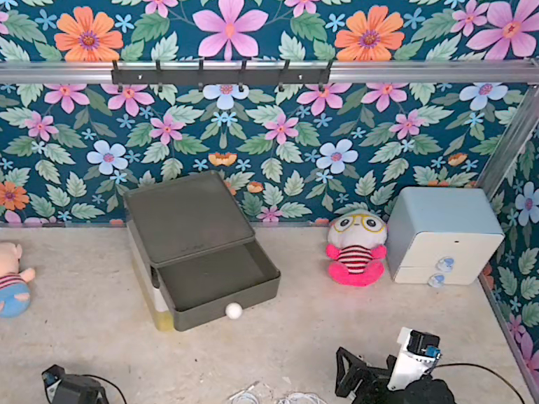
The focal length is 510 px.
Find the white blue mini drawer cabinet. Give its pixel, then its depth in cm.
(435, 237), 100.8 cm
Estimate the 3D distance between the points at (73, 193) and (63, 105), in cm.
22.8
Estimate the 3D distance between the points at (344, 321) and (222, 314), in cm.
33.0
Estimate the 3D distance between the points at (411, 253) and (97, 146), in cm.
68.8
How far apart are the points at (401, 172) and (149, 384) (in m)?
0.725
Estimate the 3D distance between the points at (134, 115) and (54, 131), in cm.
17.5
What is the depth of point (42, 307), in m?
1.089
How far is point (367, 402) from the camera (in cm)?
74.0
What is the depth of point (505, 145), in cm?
106.6
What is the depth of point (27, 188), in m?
1.181
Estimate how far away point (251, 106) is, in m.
1.032
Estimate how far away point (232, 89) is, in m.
0.988
